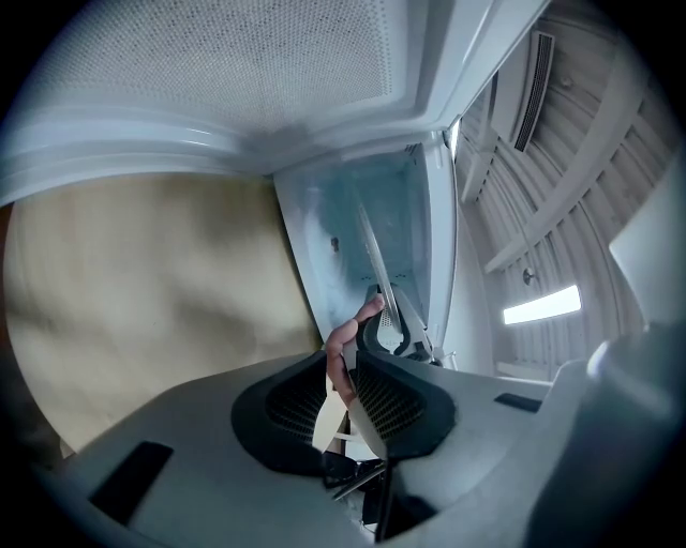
[INFO] depth reading for the surface at (487, 240): 101.0 in
[INFO] greater camera distance (the surface at (465, 199), the surface at (341, 280)): the surface at (465, 199)
[INFO] the surface at (435, 267) depth estimate: 8.2 in
[INFO] the surface at (483, 200) z-depth: 98.6 in
[INFO] lens-to-surface at (427, 260) distance: 8.7 in
[INFO] the surface at (487, 240) distance from the surface at (435, 267): 144.4 in
[INFO] depth to the surface at (262, 225): 8.5 in
